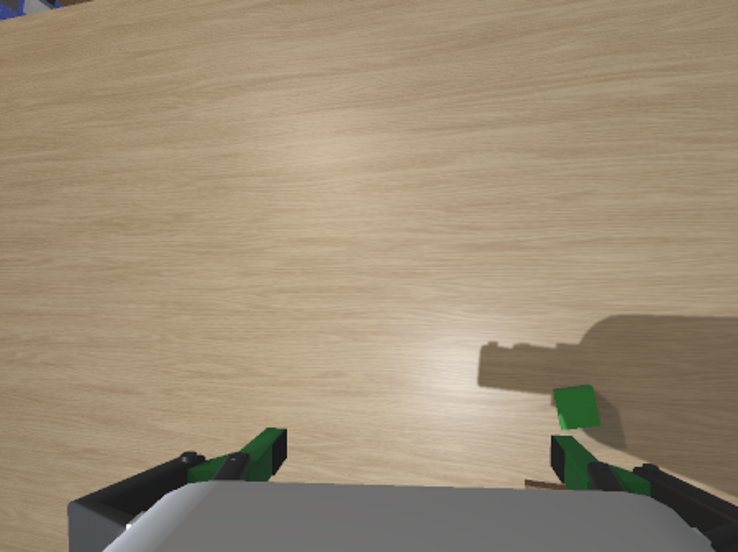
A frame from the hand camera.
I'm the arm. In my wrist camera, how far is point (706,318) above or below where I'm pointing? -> You need 2.3 cm up.
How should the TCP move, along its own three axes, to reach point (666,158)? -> The fingertips need to go 22.1 cm to the right, 16.4 cm up and 24.4 cm forward.
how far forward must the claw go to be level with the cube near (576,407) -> Approx. 19.4 cm.
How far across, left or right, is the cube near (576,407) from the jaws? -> Roughly 12.8 cm to the right.
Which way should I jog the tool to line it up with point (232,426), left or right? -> Left!
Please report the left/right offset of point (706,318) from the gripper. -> Looks like 24.2 cm to the right.
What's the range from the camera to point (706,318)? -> Its depth is about 37.2 cm.
